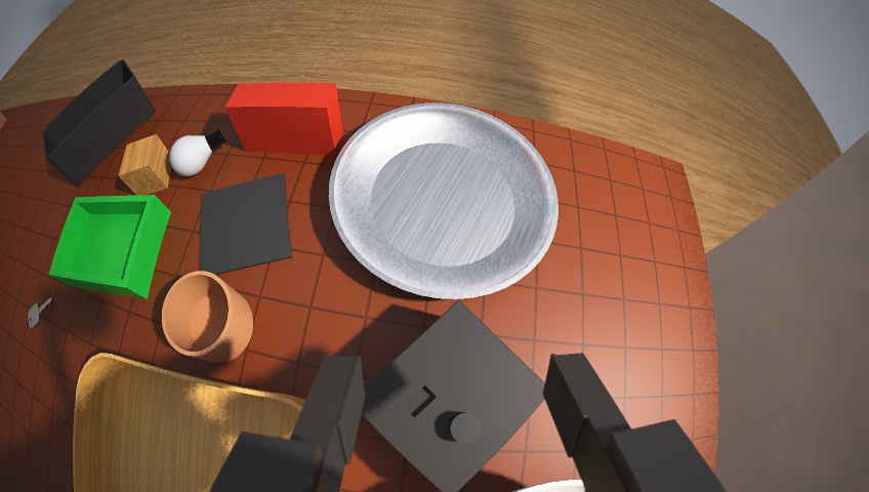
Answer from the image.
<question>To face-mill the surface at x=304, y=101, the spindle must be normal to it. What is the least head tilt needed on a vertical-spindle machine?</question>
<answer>2 deg</answer>
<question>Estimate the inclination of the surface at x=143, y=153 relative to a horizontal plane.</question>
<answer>0 deg</answer>
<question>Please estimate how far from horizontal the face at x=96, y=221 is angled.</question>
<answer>0 deg</answer>
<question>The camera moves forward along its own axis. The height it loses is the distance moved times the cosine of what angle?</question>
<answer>25 deg</answer>
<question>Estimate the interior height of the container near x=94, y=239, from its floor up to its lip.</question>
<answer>2.3cm</answer>
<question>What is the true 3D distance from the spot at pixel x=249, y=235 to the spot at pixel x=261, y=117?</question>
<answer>9.5cm</answer>
